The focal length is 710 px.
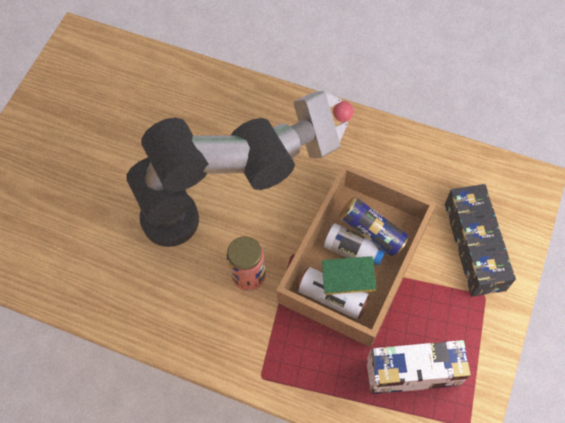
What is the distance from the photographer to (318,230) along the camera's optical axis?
1423 mm

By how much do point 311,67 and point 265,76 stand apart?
910 mm

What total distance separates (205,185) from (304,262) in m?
0.274

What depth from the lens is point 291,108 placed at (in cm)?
158.4

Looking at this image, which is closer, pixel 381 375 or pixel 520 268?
pixel 381 375

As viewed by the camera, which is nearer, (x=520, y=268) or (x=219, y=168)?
(x=219, y=168)

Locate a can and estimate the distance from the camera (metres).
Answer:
(335, 301), 1.343 metres

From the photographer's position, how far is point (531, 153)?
2.334 metres

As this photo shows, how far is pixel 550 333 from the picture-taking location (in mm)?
2079

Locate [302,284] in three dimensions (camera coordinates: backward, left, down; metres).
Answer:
(-1.357, -0.038, 0.139)

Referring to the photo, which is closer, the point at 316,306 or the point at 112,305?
the point at 316,306

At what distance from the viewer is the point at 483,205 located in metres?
1.393

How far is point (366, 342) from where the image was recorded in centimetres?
133.8

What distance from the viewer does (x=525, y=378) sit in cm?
202.7

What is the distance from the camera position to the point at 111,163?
1.536 metres

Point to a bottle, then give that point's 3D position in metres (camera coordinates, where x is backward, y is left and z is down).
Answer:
(352, 244), at (-1.384, -0.135, 0.065)

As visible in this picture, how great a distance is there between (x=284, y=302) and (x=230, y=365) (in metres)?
0.157

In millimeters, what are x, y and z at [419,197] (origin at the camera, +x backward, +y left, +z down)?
(-1401, -270, -27)

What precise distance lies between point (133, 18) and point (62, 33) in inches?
37.99
